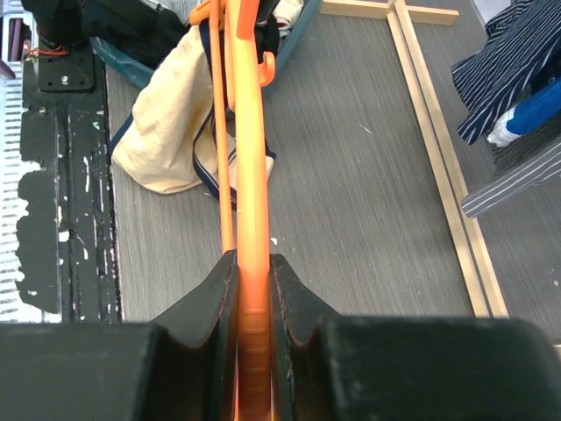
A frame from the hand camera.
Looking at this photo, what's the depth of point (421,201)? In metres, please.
0.568 metres

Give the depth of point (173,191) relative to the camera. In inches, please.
18.7 inches

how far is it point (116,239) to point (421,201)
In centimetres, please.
42.5 centimetres

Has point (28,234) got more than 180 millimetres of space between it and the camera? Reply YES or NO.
YES

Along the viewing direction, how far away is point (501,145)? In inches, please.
13.1 inches

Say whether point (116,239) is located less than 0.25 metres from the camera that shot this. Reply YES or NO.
NO

